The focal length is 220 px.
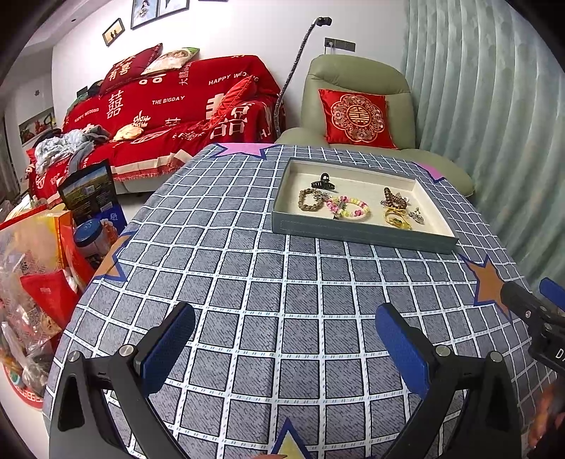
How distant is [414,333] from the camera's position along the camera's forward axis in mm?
76

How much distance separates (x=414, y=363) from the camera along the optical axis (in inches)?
2.50

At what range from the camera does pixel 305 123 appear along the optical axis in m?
1.188

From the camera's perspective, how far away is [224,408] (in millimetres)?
135

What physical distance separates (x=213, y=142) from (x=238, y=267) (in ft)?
3.008

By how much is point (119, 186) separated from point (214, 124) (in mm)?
827

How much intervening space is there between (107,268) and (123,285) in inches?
1.87

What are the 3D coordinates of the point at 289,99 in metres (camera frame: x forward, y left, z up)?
(1.455, -0.030, 1.116)

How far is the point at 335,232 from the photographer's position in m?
0.283

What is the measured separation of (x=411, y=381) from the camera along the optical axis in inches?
2.42

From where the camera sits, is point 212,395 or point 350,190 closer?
point 212,395

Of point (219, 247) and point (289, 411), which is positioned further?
point (219, 247)

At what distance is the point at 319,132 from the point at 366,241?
1052mm

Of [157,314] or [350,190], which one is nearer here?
[157,314]

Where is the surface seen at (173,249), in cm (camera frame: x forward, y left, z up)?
(26.7, 15.1, -1.0)

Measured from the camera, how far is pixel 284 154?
542 millimetres

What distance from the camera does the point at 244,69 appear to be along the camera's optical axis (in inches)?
47.41

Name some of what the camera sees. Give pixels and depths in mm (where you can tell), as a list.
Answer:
- pastel bead bracelet [350,208]
- yellow hair tie [396,218]
- shallow grey tray [360,231]: 276 mm
- brown bead bracelet [311,200]
- red-covered sofa [170,117]: 1320 mm
